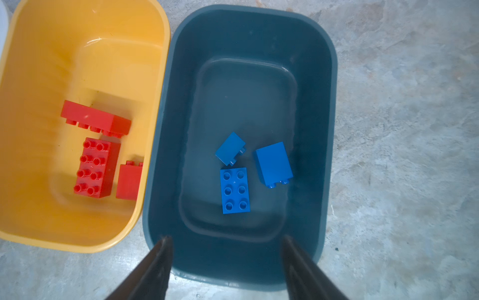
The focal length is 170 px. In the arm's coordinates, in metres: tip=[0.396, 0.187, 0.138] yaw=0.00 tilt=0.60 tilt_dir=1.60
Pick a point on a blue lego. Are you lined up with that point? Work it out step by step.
Blue lego: at (235, 193)
Where the gripper would land if lowered vertically: (227, 208)
Error right in the image: about 0.008 m
Error up in the image: about 0.017 m
Image right, in the arm's axes = (cos(yaw), sin(yaw)) = (cos(0.00), sin(0.00)) = (1.000, 0.000)
Image up, in the arm's axes = (-sin(yaw), cos(yaw)) = (0.000, 1.000)
Move = error right * image right + error up * image up = 0.008 * (1.000, 0.000) + 0.017 * (0.000, 1.000) = (0.008, 0.017) m
Target = tip + move = (0.396, 0.187) + (0.008, 0.017) = (0.404, 0.204) m
Length of the move = sqrt(0.008^2 + 0.017^2) = 0.019 m
Lined up (within 0.02 m)? 0.019 < 0.02, so yes
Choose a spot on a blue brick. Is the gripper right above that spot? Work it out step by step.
Blue brick: at (232, 147)
Where the gripper would land if lowered vertically: (227, 208)
Error right in the image: about 0.004 m
Error up in the image: about 0.065 m
Image right, in the arm's axes = (cos(yaw), sin(yaw)) = (cos(0.00), sin(0.00)) = (1.000, 0.000)
Image up, in the arm's axes = (-sin(yaw), cos(yaw)) = (0.000, 1.000)
Move = error right * image right + error up * image up = 0.004 * (1.000, 0.000) + 0.065 * (0.000, 1.000) = (0.004, 0.065) m
Target = tip + move = (0.396, 0.187) + (0.004, 0.065) = (0.400, 0.252) m
Length of the move = sqrt(0.004^2 + 0.065^2) = 0.065 m
Lined up (within 0.02 m)? 0.065 >= 0.02, so no
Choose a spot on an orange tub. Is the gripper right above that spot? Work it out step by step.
Orange tub: at (85, 52)
Where the gripper would land if lowered vertically: (227, 208)
Error right in the image: about -0.194 m
Error up in the image: about 0.191 m
Image right, in the arm's axes = (cos(yaw), sin(yaw)) = (cos(0.00), sin(0.00)) = (1.000, 0.000)
Image up, in the arm's axes = (-sin(yaw), cos(yaw)) = (0.000, 1.000)
Move = error right * image right + error up * image up = -0.194 * (1.000, 0.000) + 0.191 * (0.000, 1.000) = (-0.194, 0.191) m
Target = tip + move = (0.396, 0.187) + (-0.194, 0.191) = (0.202, 0.378) m
Length of the move = sqrt((-0.194)^2 + 0.191^2) = 0.272 m
Lined up (within 0.02 m)? 0.272 >= 0.02, so no
